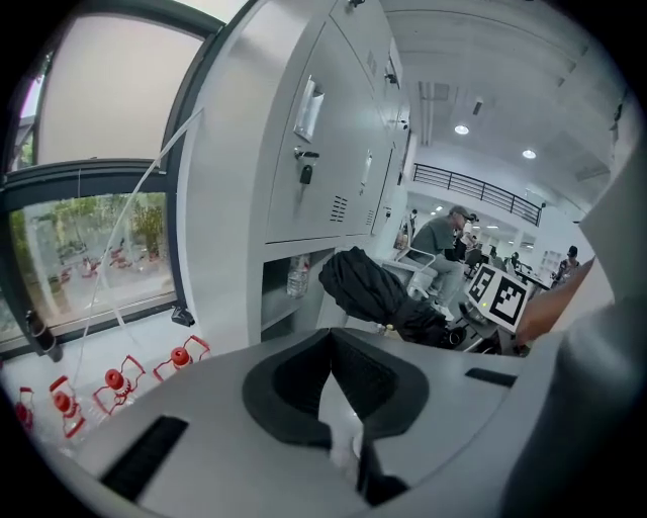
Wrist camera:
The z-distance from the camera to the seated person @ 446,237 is 1369 mm.
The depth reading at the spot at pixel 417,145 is 4729 mm.
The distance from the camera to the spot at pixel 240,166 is 183 mm.
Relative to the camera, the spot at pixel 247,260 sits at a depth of 204 mm.
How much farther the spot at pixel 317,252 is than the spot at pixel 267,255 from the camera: 270 mm.
